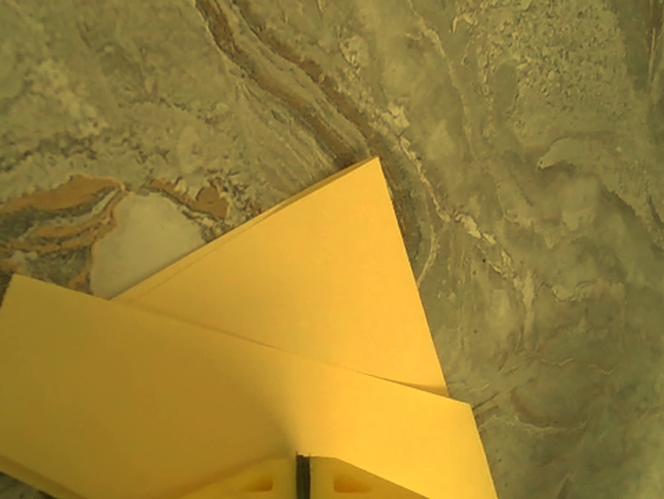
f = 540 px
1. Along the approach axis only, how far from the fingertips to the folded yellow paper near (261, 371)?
Roughly 0.5 centimeters ahead of the tips.
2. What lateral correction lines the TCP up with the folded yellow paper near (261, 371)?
Around 0.7 centimeters left.
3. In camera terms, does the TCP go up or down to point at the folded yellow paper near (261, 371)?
Up, as the camera sees it.
